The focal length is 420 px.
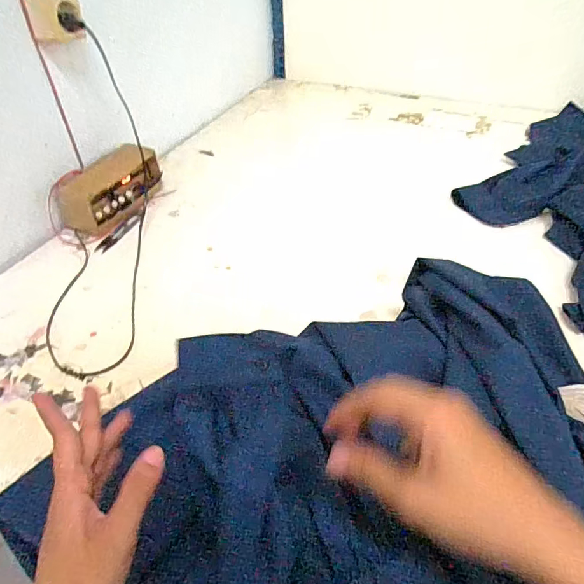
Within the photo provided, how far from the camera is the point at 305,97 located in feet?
3.689

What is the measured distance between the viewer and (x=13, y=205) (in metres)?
0.642

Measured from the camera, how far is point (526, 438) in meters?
0.388

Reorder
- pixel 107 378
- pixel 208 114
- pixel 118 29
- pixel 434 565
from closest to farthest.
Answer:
pixel 434 565 < pixel 107 378 < pixel 118 29 < pixel 208 114

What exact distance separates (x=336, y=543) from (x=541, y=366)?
10.24 inches

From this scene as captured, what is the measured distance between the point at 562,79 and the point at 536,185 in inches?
28.70

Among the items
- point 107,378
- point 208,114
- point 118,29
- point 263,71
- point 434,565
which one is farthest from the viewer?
point 263,71

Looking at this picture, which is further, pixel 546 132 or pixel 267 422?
pixel 546 132

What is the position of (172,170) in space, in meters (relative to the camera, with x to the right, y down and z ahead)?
(-0.239, -0.243, 0.845)

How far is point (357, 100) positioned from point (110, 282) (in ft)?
2.624

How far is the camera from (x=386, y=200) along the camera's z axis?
0.772 metres

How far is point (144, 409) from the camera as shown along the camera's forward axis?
14.95 inches

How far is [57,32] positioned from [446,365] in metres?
0.659

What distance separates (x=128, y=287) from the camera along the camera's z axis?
621 millimetres

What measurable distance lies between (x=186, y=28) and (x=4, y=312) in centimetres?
68.4

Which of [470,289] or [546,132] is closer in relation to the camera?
[470,289]

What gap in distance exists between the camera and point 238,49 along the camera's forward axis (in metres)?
1.089

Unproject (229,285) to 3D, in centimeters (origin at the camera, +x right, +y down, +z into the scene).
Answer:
(-9.1, -0.9, 61.9)

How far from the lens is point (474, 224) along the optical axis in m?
0.719

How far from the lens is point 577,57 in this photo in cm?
115.2

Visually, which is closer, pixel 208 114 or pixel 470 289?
pixel 470 289

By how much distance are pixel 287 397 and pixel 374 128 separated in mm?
777

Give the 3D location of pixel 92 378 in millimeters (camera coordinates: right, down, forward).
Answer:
(-238, 103, 505)
